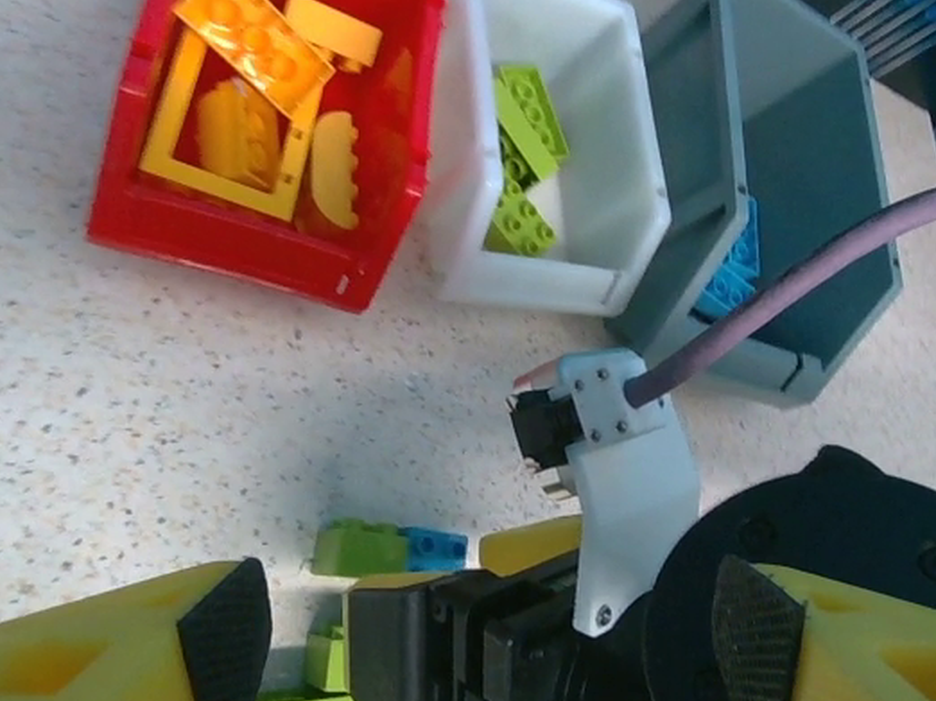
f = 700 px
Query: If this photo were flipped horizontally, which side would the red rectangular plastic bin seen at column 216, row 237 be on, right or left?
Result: Right.
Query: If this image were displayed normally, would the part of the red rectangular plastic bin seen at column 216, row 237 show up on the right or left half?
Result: Left.
